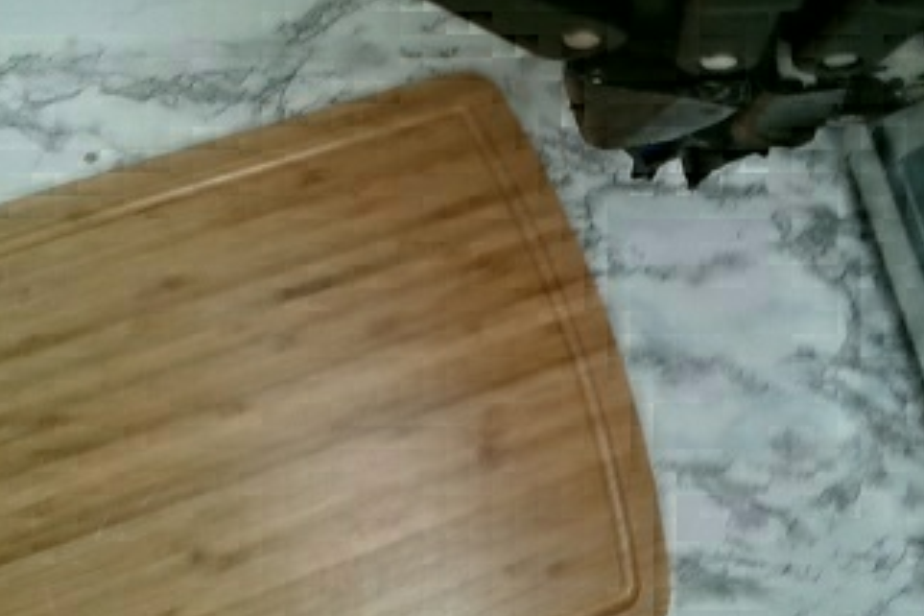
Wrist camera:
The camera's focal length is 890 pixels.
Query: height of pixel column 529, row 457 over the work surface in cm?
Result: It's 1.9cm up.
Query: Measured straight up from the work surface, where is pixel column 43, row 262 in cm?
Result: It's 1.8cm up.
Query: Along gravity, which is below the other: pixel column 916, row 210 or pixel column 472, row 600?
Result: It's pixel column 472, row 600.
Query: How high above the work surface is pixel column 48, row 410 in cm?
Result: Its height is 1.9cm.
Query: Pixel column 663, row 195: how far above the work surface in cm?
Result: Its height is 0.0cm.
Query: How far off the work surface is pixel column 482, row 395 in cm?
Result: Its height is 1.9cm.
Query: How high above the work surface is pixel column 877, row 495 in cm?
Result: Its height is 0.0cm.
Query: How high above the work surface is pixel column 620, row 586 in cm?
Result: It's 1.8cm up.
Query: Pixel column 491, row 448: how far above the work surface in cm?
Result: It's 1.9cm up.
